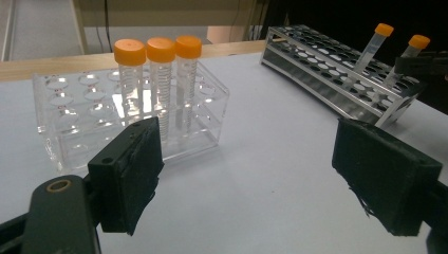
Input: in this photo, which way does the grey metal grid rack at (321, 54) have to slide to end up at the cap at (129, 55): right or left?
Output: left
Input: Is the cap at (129, 55) too wide to fit between gripper fingers opened all the way to 0.9 cm? Answer yes or no.
Output: yes
Input: The grey metal grid rack at (321, 54) doesn't move. Which way, right or left, does the graduated tube at (161, 53) need to travel in the image to reach it?
Output: right
Input: Depth from the camera, the graduated tube at (161, 53) as reference: is the grey metal grid rack at (321, 54) closer or farther?
Output: farther
Input: Thinking about the cap at (129, 55), would the grey metal grid rack at (321, 54) need to go farther away from the camera or closer to the camera to end up in the same spot?
Output: closer
